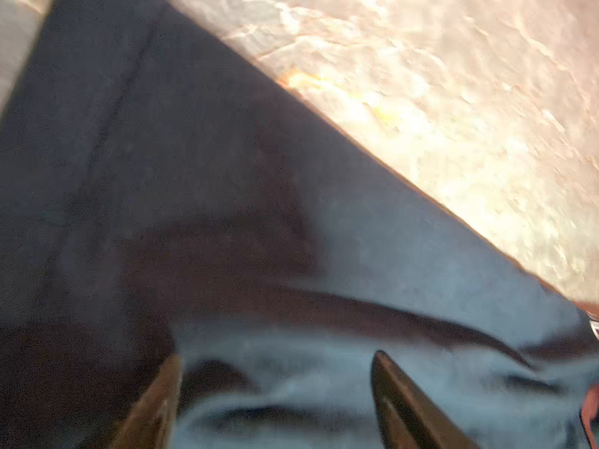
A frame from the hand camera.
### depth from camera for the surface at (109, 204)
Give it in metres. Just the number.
0.088

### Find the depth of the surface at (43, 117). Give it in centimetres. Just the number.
7.8

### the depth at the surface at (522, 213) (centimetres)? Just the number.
21.3

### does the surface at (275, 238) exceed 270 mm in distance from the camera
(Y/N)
N.

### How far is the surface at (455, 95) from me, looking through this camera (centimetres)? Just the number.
16.9

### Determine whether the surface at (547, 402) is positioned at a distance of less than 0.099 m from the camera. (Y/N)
N.

